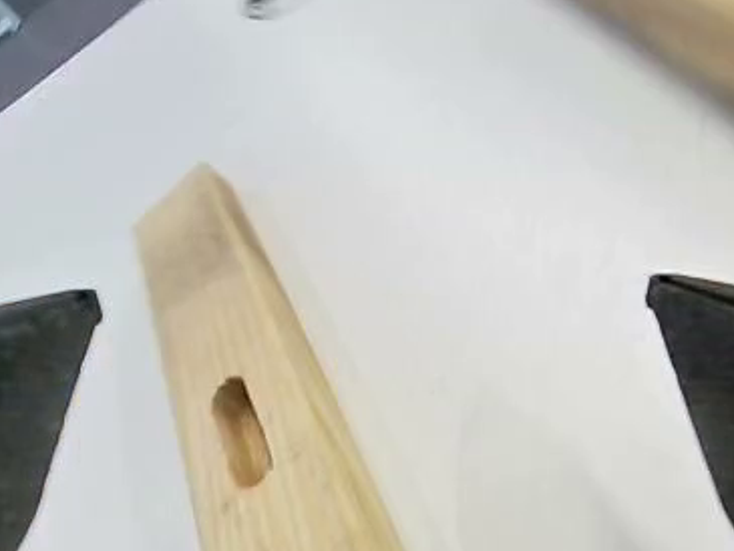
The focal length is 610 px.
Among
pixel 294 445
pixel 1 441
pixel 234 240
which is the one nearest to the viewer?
pixel 1 441

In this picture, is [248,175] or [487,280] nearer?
[487,280]

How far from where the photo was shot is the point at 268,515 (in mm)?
142

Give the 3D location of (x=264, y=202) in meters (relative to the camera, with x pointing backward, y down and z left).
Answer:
(-0.243, -0.030, 0.041)

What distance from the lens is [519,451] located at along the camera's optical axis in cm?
14.7

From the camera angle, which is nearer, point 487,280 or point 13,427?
point 13,427

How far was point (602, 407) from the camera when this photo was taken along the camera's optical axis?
5.75 inches

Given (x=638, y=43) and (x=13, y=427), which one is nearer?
(x=13, y=427)

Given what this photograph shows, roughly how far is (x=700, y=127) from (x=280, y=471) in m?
0.152

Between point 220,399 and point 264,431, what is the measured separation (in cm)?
2.1

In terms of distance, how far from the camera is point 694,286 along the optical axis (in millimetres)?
90

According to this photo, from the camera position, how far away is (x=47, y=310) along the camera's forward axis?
8.1 centimetres

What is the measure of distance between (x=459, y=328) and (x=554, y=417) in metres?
0.036

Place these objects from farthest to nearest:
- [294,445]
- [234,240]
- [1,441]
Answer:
[234,240] > [294,445] > [1,441]

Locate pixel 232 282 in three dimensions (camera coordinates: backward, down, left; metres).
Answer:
(-0.197, 0.002, 0.044)

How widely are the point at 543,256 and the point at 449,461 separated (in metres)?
0.064

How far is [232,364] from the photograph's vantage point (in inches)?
6.87

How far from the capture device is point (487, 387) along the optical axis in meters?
0.160

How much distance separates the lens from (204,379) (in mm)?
176

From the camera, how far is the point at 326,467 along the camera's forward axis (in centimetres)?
14.4

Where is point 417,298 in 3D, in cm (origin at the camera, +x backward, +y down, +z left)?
(-18.5, 0.7, -1.5)

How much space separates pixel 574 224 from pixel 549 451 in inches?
2.67

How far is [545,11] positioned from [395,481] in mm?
190
